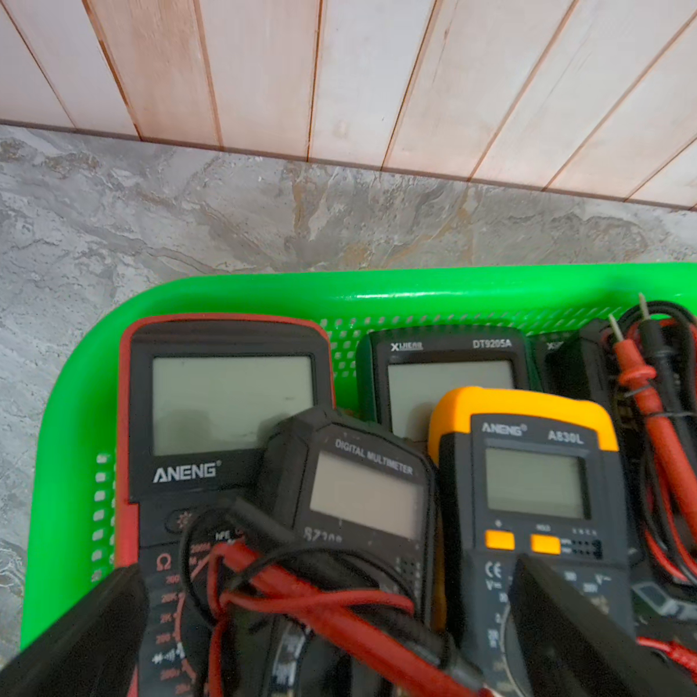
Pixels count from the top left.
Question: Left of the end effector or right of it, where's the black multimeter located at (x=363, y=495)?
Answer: Right.

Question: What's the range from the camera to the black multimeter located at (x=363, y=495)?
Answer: Approx. 13.4 cm.

